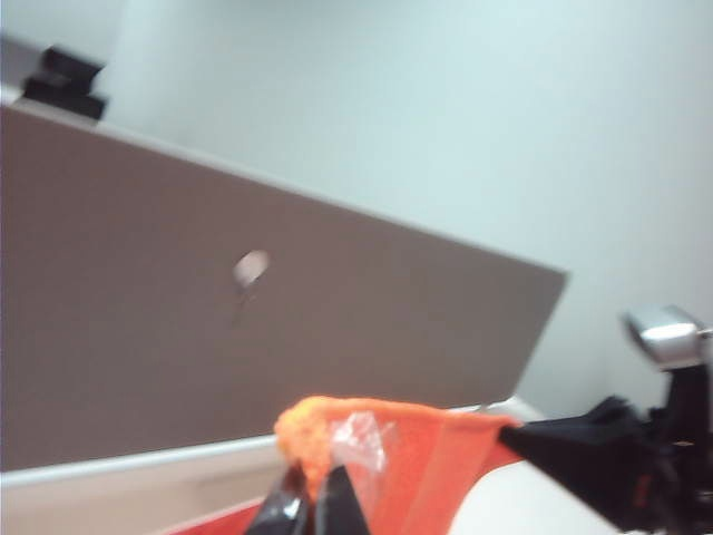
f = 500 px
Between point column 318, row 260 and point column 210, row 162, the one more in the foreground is point column 210, row 162.
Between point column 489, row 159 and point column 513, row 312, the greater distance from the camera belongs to point column 489, row 159.
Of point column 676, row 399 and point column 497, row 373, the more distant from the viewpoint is point column 497, row 373.
